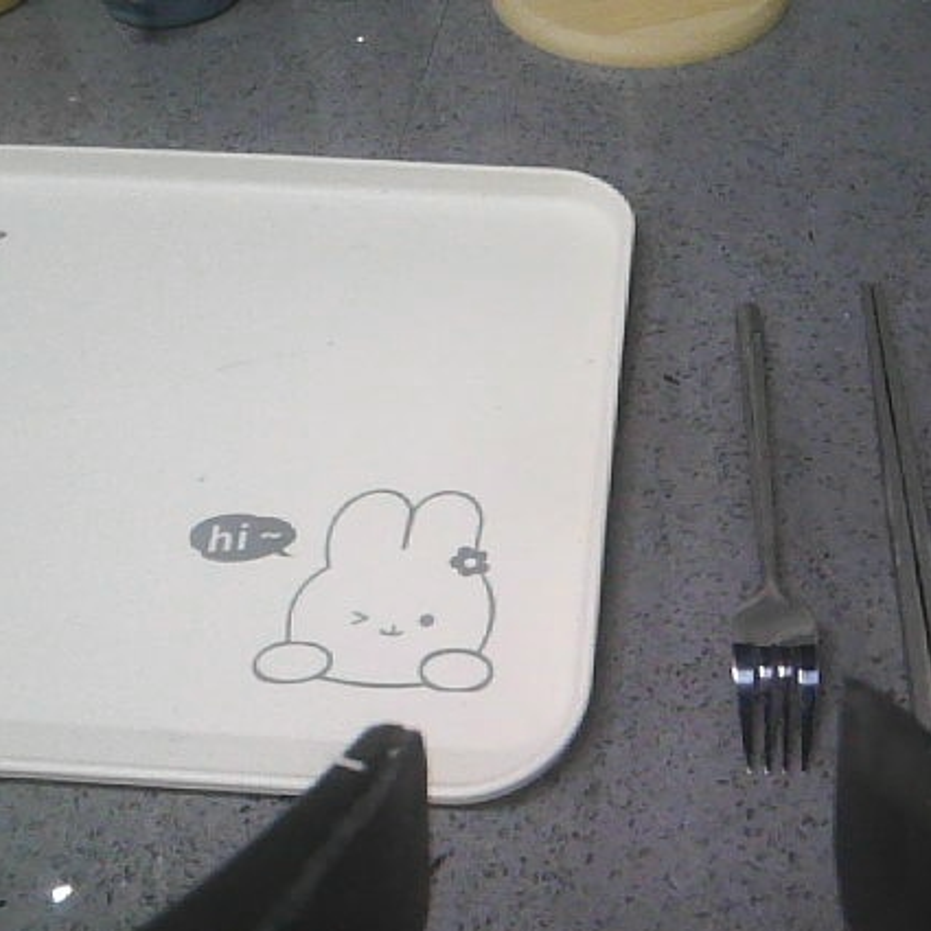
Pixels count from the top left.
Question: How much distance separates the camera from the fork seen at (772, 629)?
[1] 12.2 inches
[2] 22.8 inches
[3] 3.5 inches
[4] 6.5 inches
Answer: [1]

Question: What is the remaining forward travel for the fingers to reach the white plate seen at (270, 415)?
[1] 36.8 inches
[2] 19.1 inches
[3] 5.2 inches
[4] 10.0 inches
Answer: [4]

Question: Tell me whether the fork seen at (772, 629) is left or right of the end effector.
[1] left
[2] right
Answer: [2]

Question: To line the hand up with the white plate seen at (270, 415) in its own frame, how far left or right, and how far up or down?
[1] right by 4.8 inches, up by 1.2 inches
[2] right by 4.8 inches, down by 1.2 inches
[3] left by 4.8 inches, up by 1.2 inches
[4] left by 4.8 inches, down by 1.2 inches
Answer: [4]

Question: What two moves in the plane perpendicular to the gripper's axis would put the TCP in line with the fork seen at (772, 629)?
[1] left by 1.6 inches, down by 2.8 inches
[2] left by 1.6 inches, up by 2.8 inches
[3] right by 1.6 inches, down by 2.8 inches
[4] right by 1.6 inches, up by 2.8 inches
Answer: [3]

